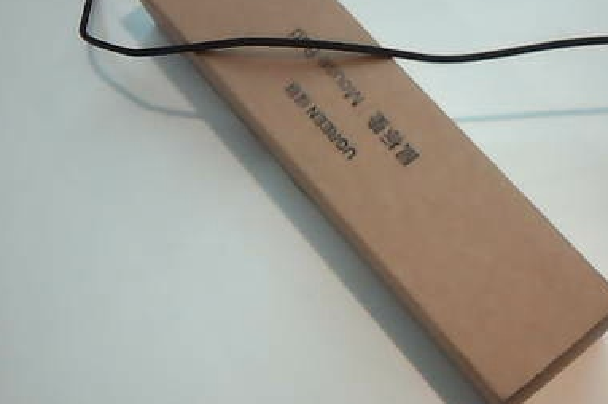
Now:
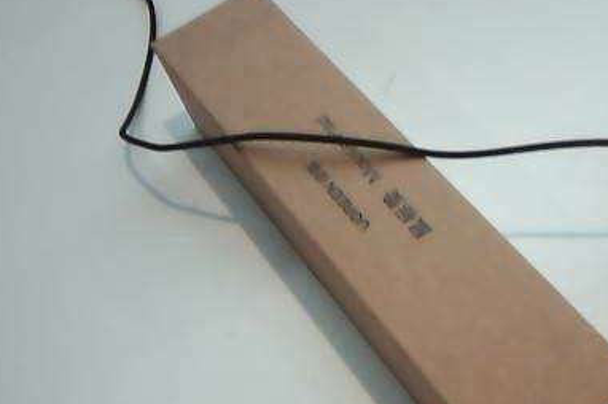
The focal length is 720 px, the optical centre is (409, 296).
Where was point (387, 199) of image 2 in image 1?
[372, 124]
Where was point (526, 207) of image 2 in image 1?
[508, 104]
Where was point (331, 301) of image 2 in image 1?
[319, 214]
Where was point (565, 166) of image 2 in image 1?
[548, 55]
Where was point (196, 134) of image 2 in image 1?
[158, 34]
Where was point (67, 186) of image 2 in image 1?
[32, 98]
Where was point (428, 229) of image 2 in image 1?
[416, 155]
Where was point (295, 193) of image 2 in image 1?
[276, 118]
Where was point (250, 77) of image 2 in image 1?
out of view
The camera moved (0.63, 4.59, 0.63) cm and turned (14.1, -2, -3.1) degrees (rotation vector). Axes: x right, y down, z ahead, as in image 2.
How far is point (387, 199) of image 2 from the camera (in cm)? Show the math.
Same point in image 1: (372, 124)
Lens distortion: small
Corrected for the turn = (372, 124) rotated by (-14.1, 2, 3.1) degrees = (402, 303)
Shift in y = 303 - 199 = 104 px
Pixels from centre = 303 - 296 = 7 px
Depth = (focal length · move down - pixels from centre · move ahead) / shift = (720 · 4.59 - 7 · 0.63) / 104 = (3304.8 - 4.41) / 104 = 3300.39 / 104 = 31.7 cm
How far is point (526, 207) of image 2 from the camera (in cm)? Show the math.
Same point in image 1: (508, 104)
Lens distortion: small
Corrected for the turn = (508, 104) rotated by (-14.1, 2, 3.1) degrees = (535, 291)
Shift in y = 291 - 207 = 84 px
Pixels from centre = 291 - 296 = -5 px
Depth = (focal length · move down - pixels from centre · move ahead) / shift = (720 · 4.59 - (-5) · 0.63) / 84 = (3304.8 - (-3.15)) / 84 = 3307.95 / 84 = 39.4 cm
